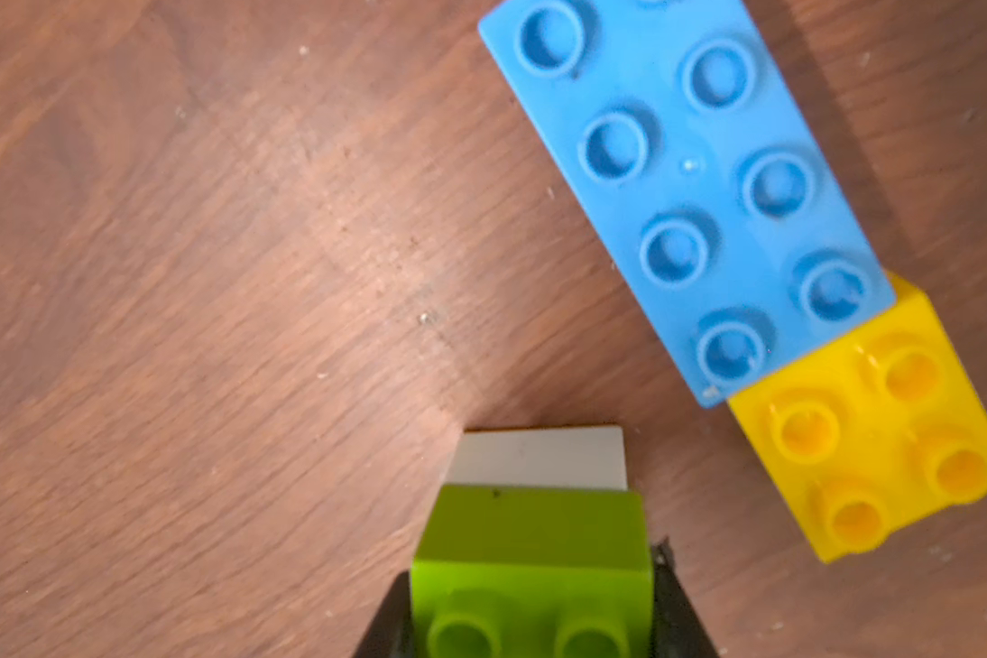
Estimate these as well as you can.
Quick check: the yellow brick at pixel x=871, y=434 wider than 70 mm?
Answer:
no
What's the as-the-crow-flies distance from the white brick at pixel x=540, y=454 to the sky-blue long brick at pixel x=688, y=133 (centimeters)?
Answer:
5.6 cm
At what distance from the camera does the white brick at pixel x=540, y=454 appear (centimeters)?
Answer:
10.5 cm
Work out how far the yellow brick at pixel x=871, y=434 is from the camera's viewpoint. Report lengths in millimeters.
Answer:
89 mm
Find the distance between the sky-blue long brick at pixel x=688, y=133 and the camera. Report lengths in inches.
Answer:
3.2 in
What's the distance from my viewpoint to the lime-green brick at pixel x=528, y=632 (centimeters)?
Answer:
7.9 cm
